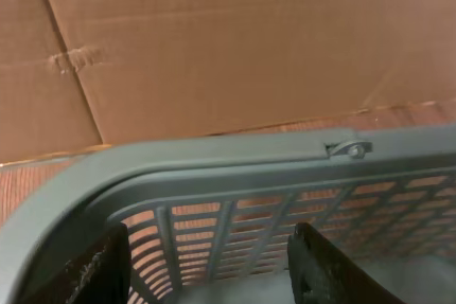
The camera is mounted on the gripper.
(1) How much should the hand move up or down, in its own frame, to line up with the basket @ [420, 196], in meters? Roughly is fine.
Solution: 0.08 down
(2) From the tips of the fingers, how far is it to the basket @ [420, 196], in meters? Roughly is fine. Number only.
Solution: 0.20
